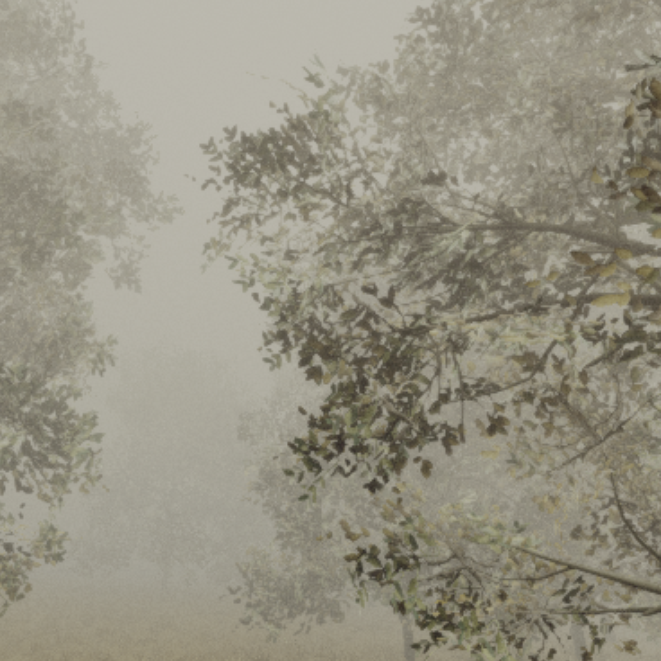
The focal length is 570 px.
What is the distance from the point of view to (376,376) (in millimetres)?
5328

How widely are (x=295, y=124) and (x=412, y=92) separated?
3060mm

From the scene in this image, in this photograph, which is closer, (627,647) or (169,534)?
(627,647)

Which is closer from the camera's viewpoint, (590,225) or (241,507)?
(590,225)

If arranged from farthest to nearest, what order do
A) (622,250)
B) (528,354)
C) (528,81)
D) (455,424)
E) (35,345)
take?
(455,424)
(35,345)
(528,81)
(528,354)
(622,250)

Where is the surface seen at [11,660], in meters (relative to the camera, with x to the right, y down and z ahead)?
(-7.86, 8.00, 13.82)

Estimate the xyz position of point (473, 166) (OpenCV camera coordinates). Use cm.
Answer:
(230, -276, 968)

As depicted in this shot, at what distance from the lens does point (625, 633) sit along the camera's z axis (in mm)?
32673

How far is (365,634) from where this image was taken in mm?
24595

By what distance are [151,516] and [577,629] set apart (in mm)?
25534

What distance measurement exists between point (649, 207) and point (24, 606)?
29875mm

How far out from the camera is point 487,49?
7286mm

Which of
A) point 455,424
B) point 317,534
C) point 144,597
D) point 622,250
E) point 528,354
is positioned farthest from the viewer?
point 144,597

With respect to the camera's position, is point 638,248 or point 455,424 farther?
point 455,424

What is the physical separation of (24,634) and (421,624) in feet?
58.3

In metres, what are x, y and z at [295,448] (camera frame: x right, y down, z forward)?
(-0.34, 1.00, 5.06)

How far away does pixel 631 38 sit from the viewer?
26.0 ft

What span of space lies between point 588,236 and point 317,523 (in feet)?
44.8

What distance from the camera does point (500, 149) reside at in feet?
31.3

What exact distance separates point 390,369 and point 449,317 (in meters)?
0.74
